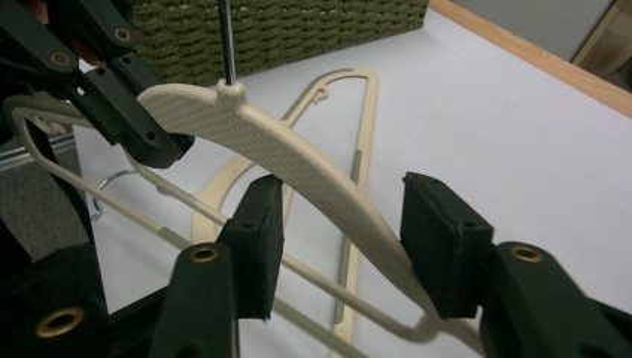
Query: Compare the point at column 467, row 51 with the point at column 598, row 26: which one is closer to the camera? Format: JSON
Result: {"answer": "point at column 467, row 51"}
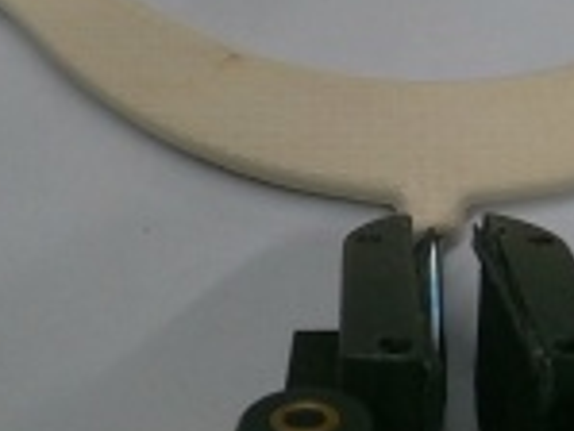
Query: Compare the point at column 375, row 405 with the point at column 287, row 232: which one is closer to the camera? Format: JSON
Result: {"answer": "point at column 375, row 405"}
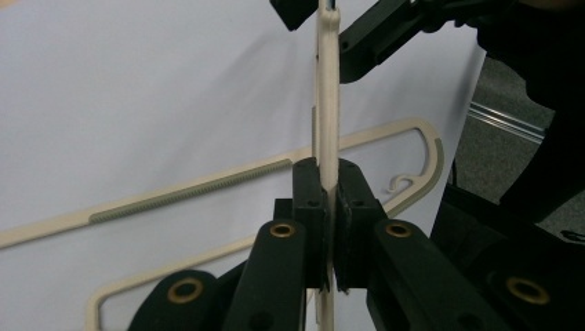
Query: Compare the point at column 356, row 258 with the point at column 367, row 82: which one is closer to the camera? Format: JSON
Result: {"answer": "point at column 356, row 258"}
